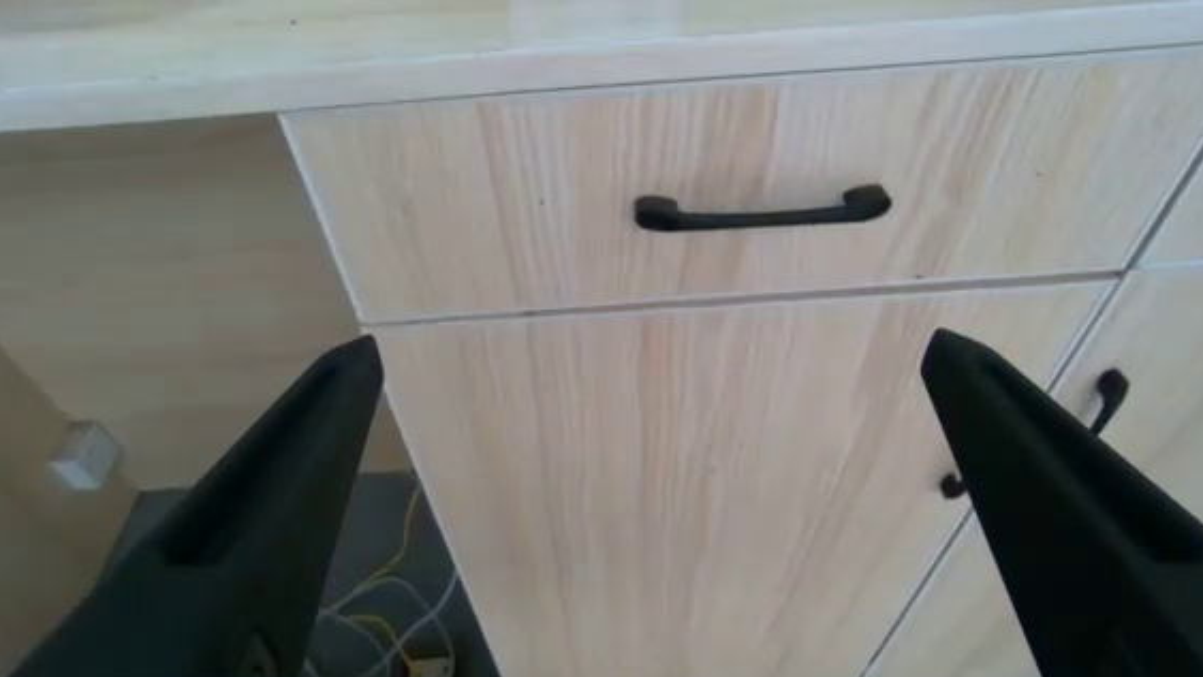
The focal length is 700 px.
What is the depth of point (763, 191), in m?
0.375
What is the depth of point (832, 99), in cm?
33.6
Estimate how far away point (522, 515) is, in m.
0.630
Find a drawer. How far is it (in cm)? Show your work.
Pixel: (1024, 152)
Endpoints: (324, 217), (1191, 155)
Size in the image = √((1191 - 324)² + (217 - 155)²) = 869 px
Real size ≈ 48.3 cm
Distance = focal length × real size / size in the image = 700 × 48.3 / 869 = 38.9 cm
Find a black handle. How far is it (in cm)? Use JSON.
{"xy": [659, 214], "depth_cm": 36.7}
